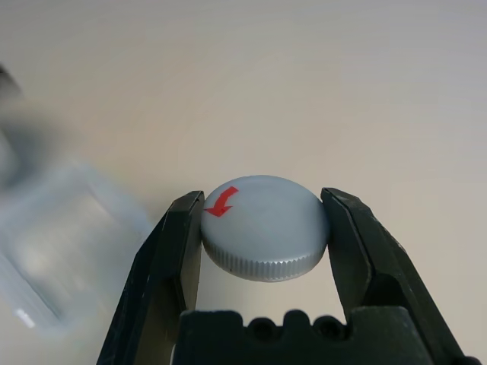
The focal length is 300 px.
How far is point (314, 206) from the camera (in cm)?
12.1
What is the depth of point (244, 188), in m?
0.13
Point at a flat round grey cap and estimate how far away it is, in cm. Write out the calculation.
Pixel: (263, 226)
Edges: (201, 228), (328, 228)
Size in pixels = 328 − 201 = 127 px
Actual size ≈ 4.8 cm
Distance from the camera = focal length × actual size ÷ size in pixels = 300 × 4.8 ÷ 127 = 11.3 cm
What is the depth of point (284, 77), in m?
0.47
